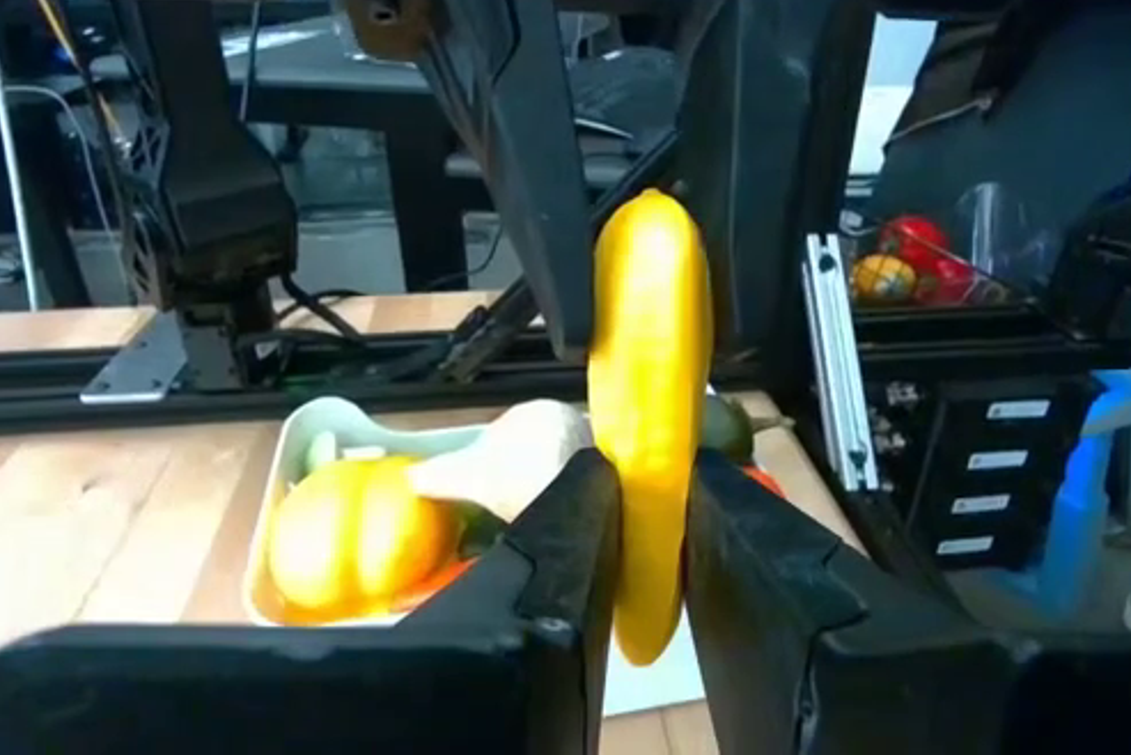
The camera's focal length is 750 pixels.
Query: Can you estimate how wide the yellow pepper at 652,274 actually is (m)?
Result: The yellow pepper at 652,274: about 0.015 meters.
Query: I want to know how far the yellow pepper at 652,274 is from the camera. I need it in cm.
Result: It's roughly 10.7 centimeters from the lens.
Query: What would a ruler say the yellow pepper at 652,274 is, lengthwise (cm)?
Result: It's about 6.6 centimeters long.
